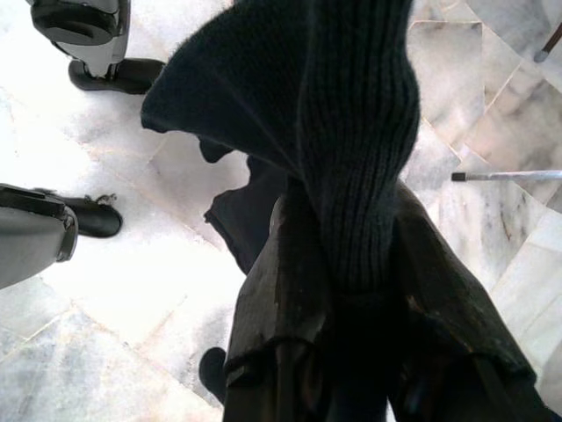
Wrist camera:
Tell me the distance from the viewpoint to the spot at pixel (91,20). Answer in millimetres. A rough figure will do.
350 mm

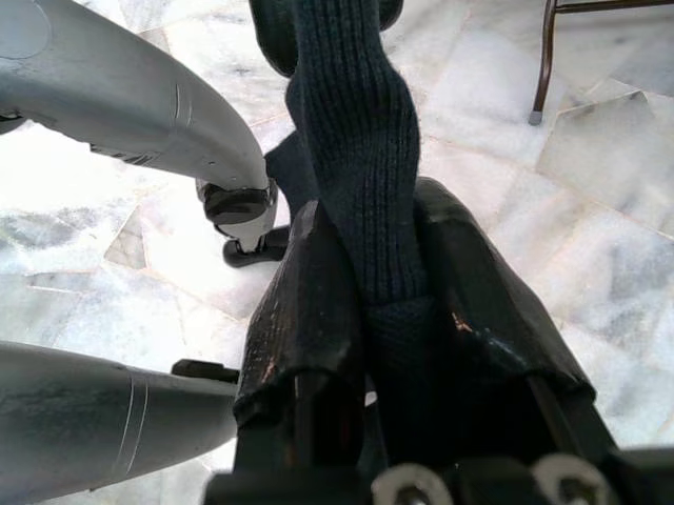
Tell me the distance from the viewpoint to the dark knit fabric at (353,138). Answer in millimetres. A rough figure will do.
65 mm

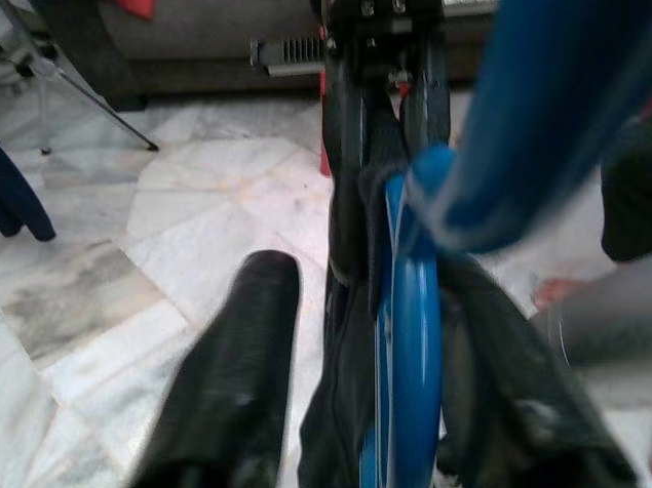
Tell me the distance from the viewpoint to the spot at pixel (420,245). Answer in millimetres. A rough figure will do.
72 mm

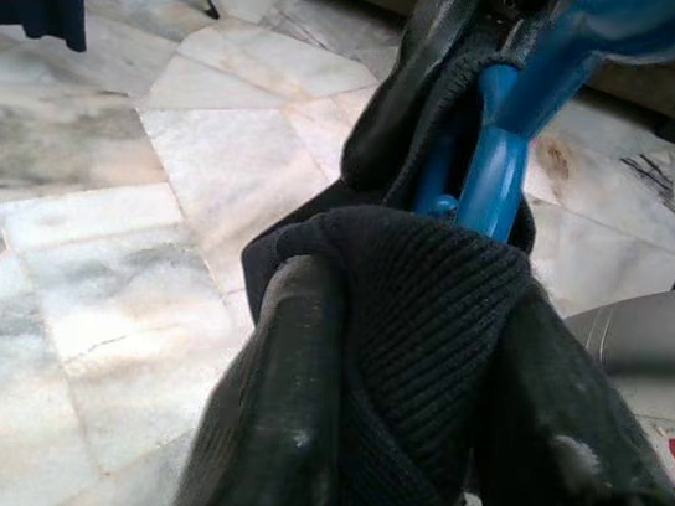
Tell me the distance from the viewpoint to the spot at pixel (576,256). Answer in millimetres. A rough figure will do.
1108 mm

